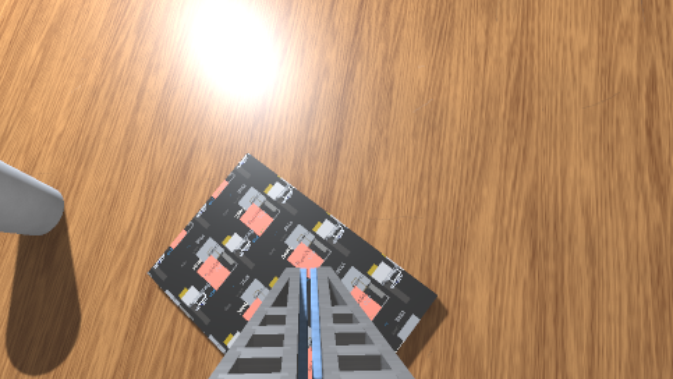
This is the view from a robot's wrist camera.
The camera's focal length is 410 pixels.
How far left or right of the fingertips is the cup? Use cm. Tell me briefly.
Estimate: 25.5 cm left.
What is the projected distance from the fingertips to the book along the approach direction? Use cm. Answer in a sentence.
The book is 20.5 cm ahead.
Between the spot at 506,151 and the spot at 414,322, which sits closer to the tool tip? Answer in a sentence.
The spot at 414,322 sits closer.
left/right distance from the fingertips to the book
Use cm. Tell me briefly.
From here, 4.2 cm left.
If the jaws kept going straight ahead, would they pass within 5 cm of the spot at 386,222? Return a boolean.
false
